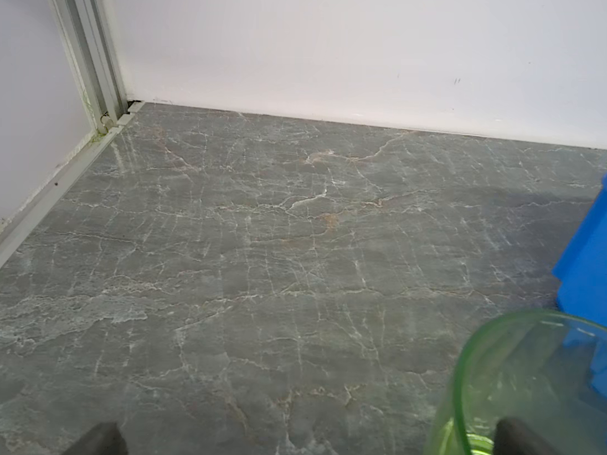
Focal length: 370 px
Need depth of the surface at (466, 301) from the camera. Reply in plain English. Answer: 9.9 inches, roughly.
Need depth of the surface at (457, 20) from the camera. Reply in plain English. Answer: 15.0 inches, roughly.
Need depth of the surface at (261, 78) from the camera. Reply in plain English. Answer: 16.9 inches, roughly.
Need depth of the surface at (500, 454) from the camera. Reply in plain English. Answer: 3.7 inches, roughly.
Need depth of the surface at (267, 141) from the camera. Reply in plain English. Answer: 15.0 inches, roughly.
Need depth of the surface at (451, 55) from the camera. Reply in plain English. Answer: 15.8 inches, roughly.
